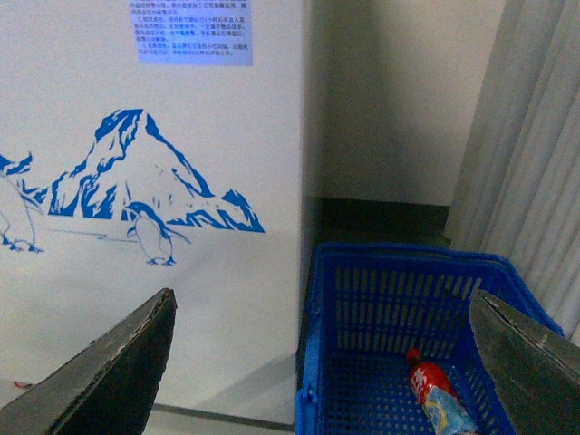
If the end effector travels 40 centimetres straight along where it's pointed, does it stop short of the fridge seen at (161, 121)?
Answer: No.
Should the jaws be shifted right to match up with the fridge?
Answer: No.
